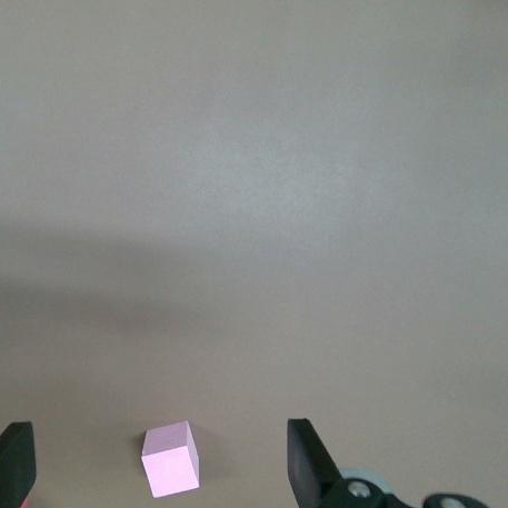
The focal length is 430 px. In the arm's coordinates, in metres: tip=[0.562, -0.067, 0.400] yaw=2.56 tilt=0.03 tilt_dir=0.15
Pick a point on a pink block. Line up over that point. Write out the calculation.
Pink block: pixel (169, 456)
Going straight down, the gripper lands at: (185, 273)
Offset right in the picture ≈ -0.022 m
Offset up in the picture ≈ -0.221 m
Picture right, in the arm's axes = (cos(yaw), sin(yaw)) = (cos(2.56), sin(2.56)) = (-0.836, 0.549)
Picture up, in the arm's axes = (-sin(yaw), cos(yaw)) = (-0.549, -0.836)
Move = offset right * picture right + offset up * picture up = -0.022 * (-0.836, 0.549) + (-0.221) * (-0.549, -0.836) = (0.140, 0.173) m
Target = tip + move = (0.562, -0.067) + (0.140, 0.173) = (0.702, 0.106) m
Distance to move = sqrt(0.140^2 + 0.173^2) = 0.223 m
Lined up already (within 0.02 m)? 0.223 >= 0.02, so no
